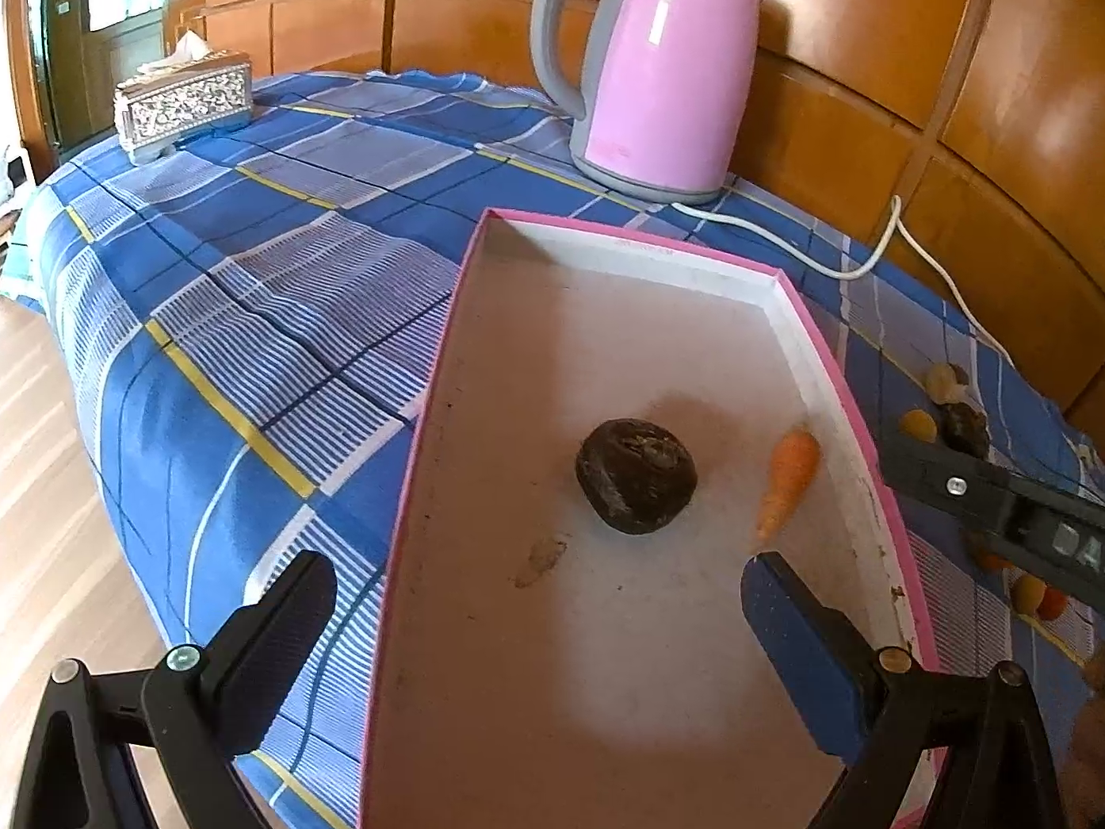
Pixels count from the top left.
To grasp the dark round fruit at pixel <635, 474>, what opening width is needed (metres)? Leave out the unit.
0.041
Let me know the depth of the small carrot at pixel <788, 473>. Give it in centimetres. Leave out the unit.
18.3
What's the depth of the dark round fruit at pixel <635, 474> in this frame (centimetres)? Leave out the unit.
15.9
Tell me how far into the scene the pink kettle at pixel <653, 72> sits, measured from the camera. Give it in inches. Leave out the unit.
11.7
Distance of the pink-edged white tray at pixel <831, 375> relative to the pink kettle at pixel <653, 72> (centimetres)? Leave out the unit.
25.9
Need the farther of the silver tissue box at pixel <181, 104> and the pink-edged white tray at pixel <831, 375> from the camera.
silver tissue box
